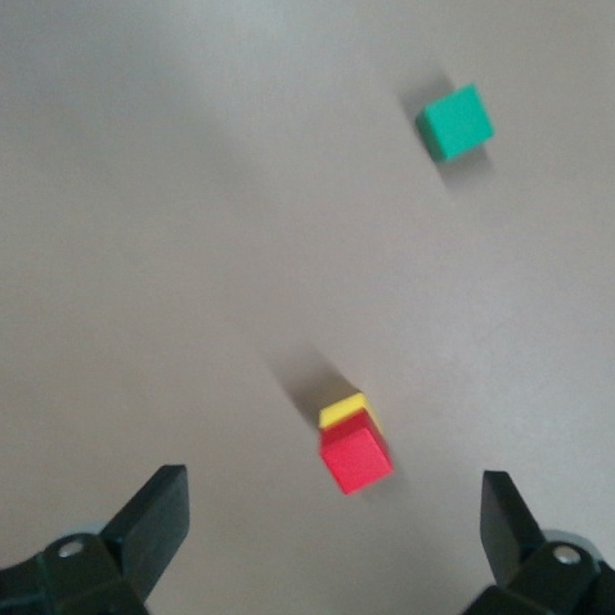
To get the green cube located at (453, 125) sliding away from the red block located at (353, 447), which side of it do I hit, left or right, camera view?
left
Suppose the photo is turned upside down. Does the green cube located at (453, 125) end up nearer the top than the yellow block located at (350, 405)?
no
Coming at the red block located at (353, 447) from the same side as the green cube located at (453, 125): is that the right or left in the camera image?
right
Sorting by position in the frame with the lowest in the image listed first, which of the red block located at (353, 447) or the green cube located at (453, 125) comes first?
the red block
